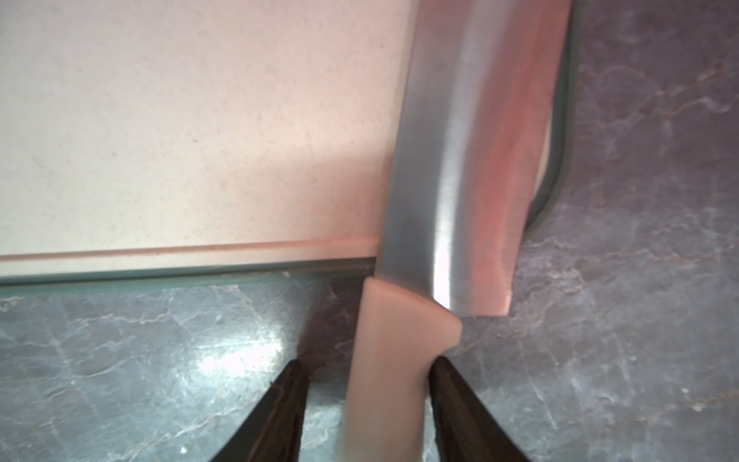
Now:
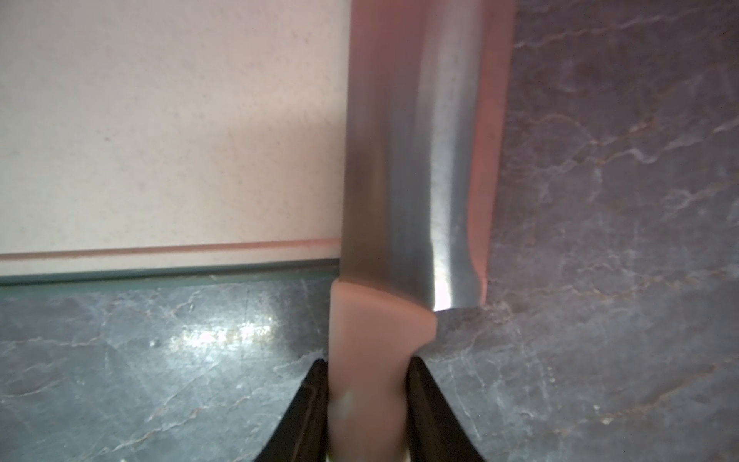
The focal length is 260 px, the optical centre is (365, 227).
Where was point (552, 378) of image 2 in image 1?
[633, 355]
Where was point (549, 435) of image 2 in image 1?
[634, 424]
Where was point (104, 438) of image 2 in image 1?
[166, 423]
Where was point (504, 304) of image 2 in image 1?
[574, 271]
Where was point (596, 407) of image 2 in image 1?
[685, 390]
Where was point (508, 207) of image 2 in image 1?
[573, 165]
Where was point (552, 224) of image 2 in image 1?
[621, 182]
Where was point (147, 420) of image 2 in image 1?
[208, 404]
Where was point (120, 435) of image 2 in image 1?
[182, 420]
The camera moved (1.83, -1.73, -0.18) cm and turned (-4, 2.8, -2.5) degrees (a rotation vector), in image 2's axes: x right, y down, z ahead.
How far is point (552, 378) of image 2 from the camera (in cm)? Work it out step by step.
Same point in image 1: (633, 355)
Lens distortion: small, but non-square pixels can throw off triangulation
Depth: about 11.7 cm
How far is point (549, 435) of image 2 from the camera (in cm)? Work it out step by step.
Same point in image 1: (634, 424)
Lens distortion: small, but non-square pixels can throw off triangulation
Depth: about 12.4 cm
